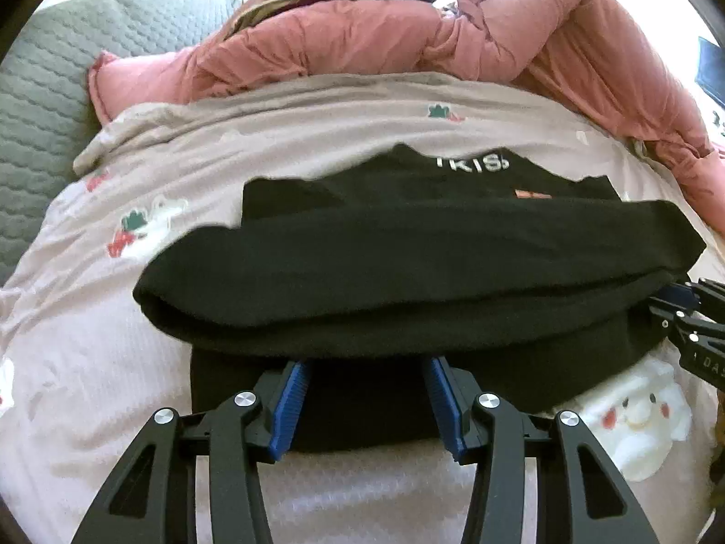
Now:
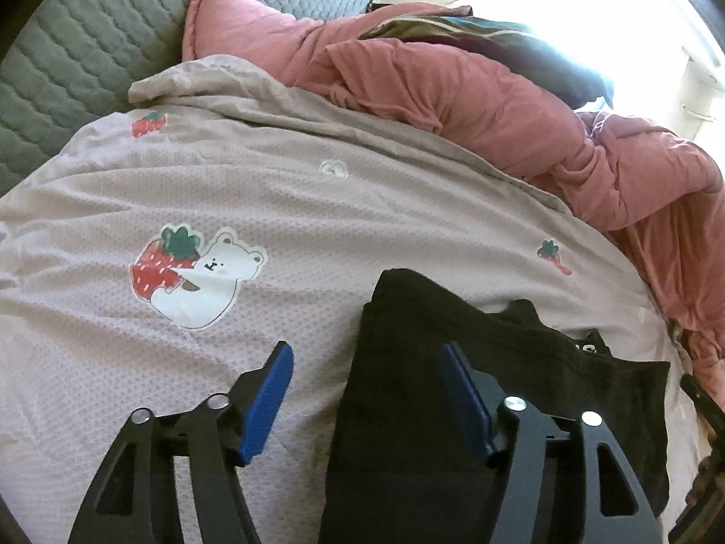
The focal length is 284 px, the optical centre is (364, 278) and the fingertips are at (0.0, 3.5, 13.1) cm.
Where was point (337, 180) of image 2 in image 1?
[231, 141]
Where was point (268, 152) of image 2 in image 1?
[182, 150]
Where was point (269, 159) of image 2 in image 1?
[183, 153]
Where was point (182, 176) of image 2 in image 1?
[126, 188]
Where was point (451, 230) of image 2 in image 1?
[322, 129]
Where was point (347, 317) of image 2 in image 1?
[238, 204]
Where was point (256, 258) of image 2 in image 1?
[181, 205]
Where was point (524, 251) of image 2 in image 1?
[406, 118]
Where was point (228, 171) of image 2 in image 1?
[154, 170]
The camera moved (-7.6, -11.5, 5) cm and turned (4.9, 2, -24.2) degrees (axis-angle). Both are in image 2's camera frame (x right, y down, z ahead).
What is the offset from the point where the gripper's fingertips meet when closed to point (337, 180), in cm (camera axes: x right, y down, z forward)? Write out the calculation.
In image 1: (231, 141)
Lens distortion: too large to triangulate
Depth by eye ~ 28.1 cm
Right of the camera ~ -2.8 cm
Down from the camera ~ -10.1 cm
From the fingertips = (right, down, depth) - fingertips = (-2.8, -10.1, 28.1) - (0.0, 3.5, 13.1) = (-2.8, -13.6, 15.0) cm
Between the fingers? no
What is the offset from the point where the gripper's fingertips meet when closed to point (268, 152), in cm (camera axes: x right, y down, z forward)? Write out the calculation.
In image 1: (182, 150)
Lens distortion: too large to triangulate
Depth by eye ~ 28.4 cm
Right of the camera ~ -10.9 cm
Down from the camera ~ -14.3 cm
From the fingertips = (right, down, depth) - fingertips = (-10.9, -14.3, 28.4) - (0.0, 3.5, 13.1) = (-10.9, -17.8, 15.3) cm
Between the fingers? no
